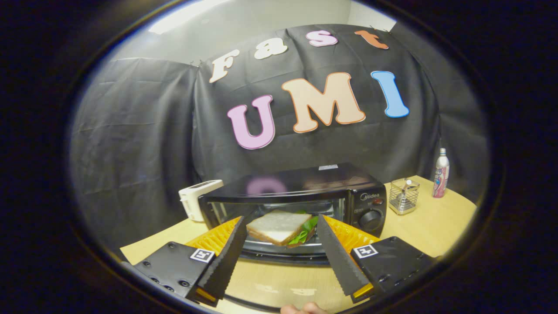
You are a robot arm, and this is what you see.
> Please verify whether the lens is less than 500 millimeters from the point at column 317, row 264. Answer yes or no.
Yes
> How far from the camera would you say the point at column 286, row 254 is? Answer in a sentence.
The camera is 239 millimeters from the point at column 286, row 254.
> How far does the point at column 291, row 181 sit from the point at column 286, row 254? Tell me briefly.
183 millimeters or so.
